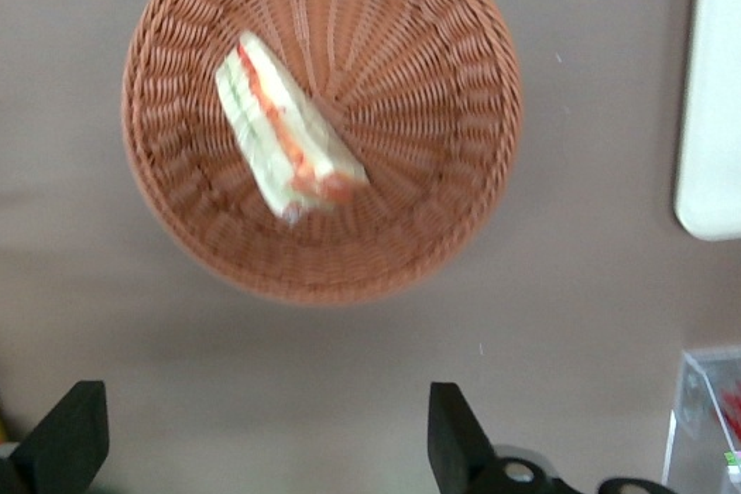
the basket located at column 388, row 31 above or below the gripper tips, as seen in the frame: above
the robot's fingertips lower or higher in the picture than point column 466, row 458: higher
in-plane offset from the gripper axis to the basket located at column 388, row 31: right 7 cm, up 15 cm
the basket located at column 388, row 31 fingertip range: 33 cm
